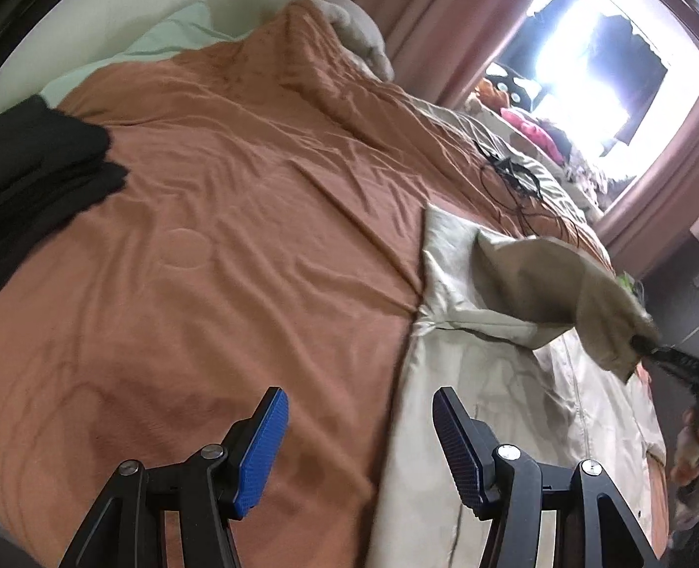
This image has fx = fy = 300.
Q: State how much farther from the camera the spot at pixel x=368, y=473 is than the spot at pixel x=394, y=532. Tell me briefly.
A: By about 1.4 inches.
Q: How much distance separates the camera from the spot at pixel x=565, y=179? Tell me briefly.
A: Around 53.4 inches.
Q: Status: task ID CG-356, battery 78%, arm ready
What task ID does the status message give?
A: CG-356
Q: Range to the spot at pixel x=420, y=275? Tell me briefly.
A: Roughly 14.6 inches.
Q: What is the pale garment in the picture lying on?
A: a bed with a brown cover
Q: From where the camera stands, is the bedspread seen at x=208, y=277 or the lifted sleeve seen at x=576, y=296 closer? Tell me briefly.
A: The bedspread is nearer.
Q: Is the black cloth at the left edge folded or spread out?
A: The black cloth is folded into a stack.
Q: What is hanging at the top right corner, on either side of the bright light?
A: pinkish curtains
